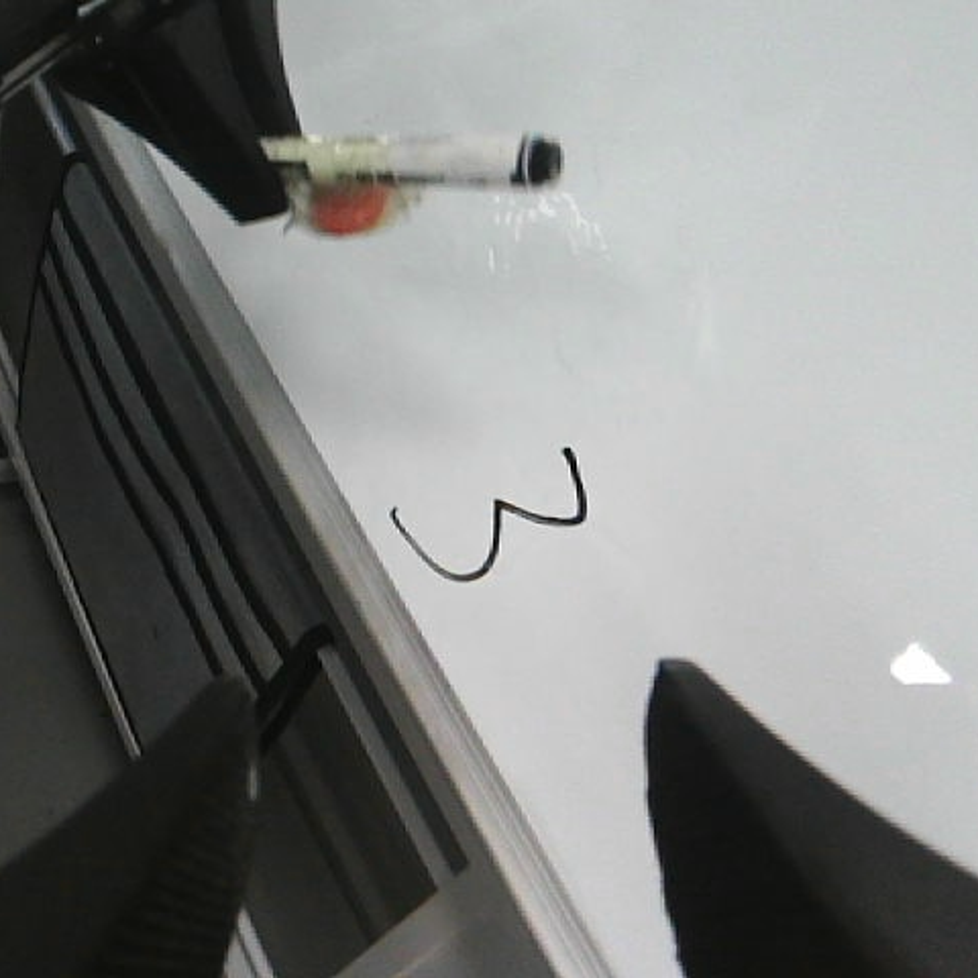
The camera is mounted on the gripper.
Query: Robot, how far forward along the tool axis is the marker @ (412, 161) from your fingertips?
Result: 199mm.
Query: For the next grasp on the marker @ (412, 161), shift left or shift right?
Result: Left.
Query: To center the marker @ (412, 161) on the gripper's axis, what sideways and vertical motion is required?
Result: Left: 11mm and up: 52mm.
